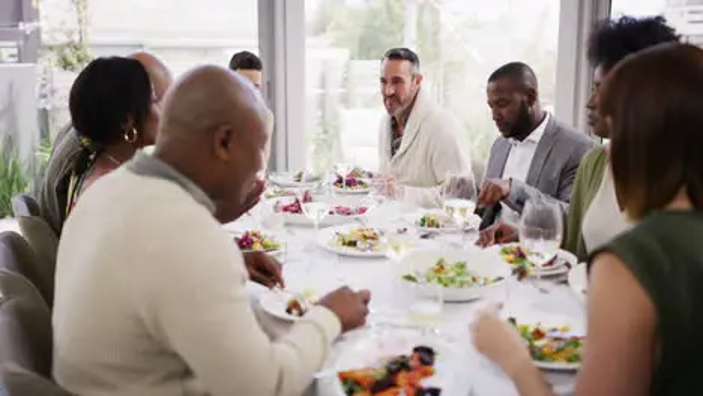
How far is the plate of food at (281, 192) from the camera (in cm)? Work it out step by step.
Edges: (263, 194), (296, 192)
True span ≈ 14.5 cm
Span in the image = √((296 − 263)² + (194 − 192)²) = 33 px
Focal length ≈ 720 px
Distance = focal length × true span / span in the image = 720 × 14.5 / 33 = 316.4 cm
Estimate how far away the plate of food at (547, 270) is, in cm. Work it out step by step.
Edges: (487, 248), (577, 261)
True span ≈ 25.4 cm
Span in the image = √((577 − 487)² + (261 − 248)²) = 91 px
Distance = focal length × true span / span in the image = 720 × 25.4 / 91 = 201.0 cm
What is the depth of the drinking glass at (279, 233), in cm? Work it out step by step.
Edges: (271, 199), (283, 262)
True span ≈ 21.0 cm
Span in the image = √((283 − 271)² + (262 − 199)²) = 64 px
Distance = focal length × true span / span in the image = 720 × 21.0 / 64 = 236.2 cm
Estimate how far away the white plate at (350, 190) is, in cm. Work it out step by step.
Edges: (332, 190), (369, 190)
True span ≈ 15.8 cm
Span in the image = 369 − 332 = 37 px
Distance = focal length × true span / span in the image = 720 × 15.8 / 37 = 307.5 cm
